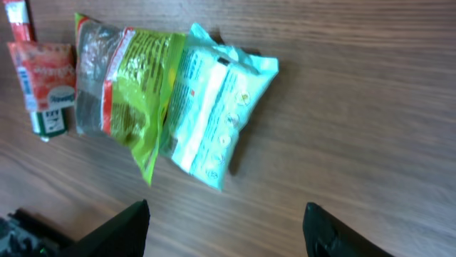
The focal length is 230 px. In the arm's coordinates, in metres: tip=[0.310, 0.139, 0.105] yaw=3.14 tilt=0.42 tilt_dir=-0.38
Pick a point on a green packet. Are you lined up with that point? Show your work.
Green packet: at (225, 76)
Going straight down, the gripper lands at: (279, 134)
Error right in the image: about -0.037 m
Error up in the image: about 0.050 m
Image right, in the arm's axes = (cos(yaw), sin(yaw)) = (cos(3.14), sin(3.14)) = (-1.000, 0.002)
Image up, in the arm's axes = (-sin(yaw), cos(yaw)) = (-0.002, -1.000)
Move = error right * image right + error up * image up = -0.037 * (-1.000, 0.002) + 0.050 * (-0.002, -1.000) = (0.037, -0.050) m
New position = tip + move = (0.310, 0.139) + (0.037, -0.050) = (0.347, 0.089) m
Distance to move = sqrt(0.037^2 + (-0.050)^2) = 0.062 m
Lined up (within 0.02 m)? 0.062 >= 0.02, so no
